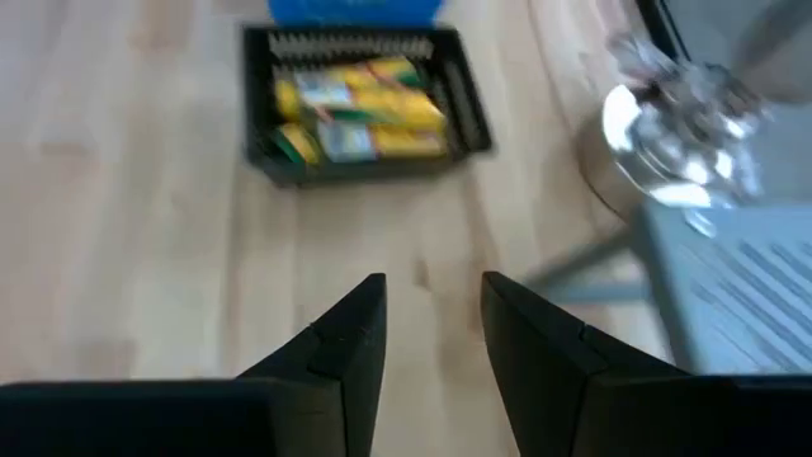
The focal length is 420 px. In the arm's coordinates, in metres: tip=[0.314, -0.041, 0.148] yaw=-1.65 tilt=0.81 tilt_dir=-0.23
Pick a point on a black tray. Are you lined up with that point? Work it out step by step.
Black tray: pixel (286, 50)
Spot straight below the gripper: (379, 367)
Error right in the picture ≈ -0.076 m
Error up in the picture ≈ 0.202 m
Picture right, in the arm's axes = (cos(yaw), sin(yaw)) = (cos(-1.65), sin(-1.65)) = (-0.079, -0.997)
Picture up, in the arm's axes = (-sin(yaw), cos(yaw)) = (0.997, -0.079)
Move = error right · picture right + error up · picture up = -0.076 · (-0.079, -0.997) + 0.202 · (0.997, -0.079) = (0.207, 0.060) m
Target = tip + move = (0.314, -0.041) + (0.207, 0.060) = (0.521, 0.019) m
Distance to move = √(0.207² + 0.060²) = 0.216 m
Lined up (within 0.02 m)? 0.216 ≥ 0.02, so no
